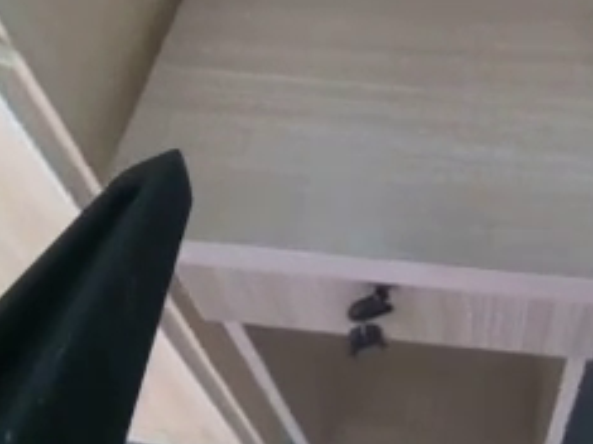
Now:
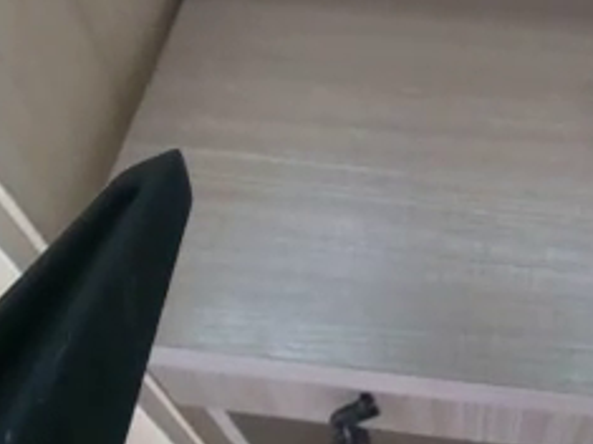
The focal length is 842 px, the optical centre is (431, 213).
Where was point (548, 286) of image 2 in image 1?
[548, 185]
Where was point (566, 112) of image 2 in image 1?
[564, 35]
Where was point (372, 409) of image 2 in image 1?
[386, 305]
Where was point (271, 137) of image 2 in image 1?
[290, 60]
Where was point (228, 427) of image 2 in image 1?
[246, 348]
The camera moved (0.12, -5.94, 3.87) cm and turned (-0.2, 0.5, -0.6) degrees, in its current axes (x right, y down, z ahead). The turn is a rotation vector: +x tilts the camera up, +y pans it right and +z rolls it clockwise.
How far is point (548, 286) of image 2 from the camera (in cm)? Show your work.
Same point in image 1: (548, 185)
Lens distortion: small
Corrected for the turn = (548, 185) rotated by (0.2, -0.5, 0.6) degrees = (541, 183)
Shift in y = 183 - 286 = -103 px
Pixels from centre = 183 - 213 = -30 px
Depth = (focal length * move down - pixels from centre * move ahead) / shift = (842 * (-5.94) - (-30) * 3.87) / (-103) = (-5001.48 - (-116.1)) / (-103) = -4885.38 / (-103) = 47.4 cm
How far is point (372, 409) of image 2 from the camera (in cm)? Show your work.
Same point in image 1: (386, 305)
Lens distortion: small
Corrected for the turn = (386, 305) rotated by (0.2, -0.5, 0.6) degrees = (378, 302)
Shift in y = 302 - 409 = -107 px
Pixels from centre = 302 - 213 = 89 px
Depth = (focal length * move down - pixels from centre * move ahead) / shift = (842 * (-5.94) - 89 * 3.87) / (-107) = (-5001.48 - 344.43) / (-107) = -5345.91 / (-107) = 50.0 cm
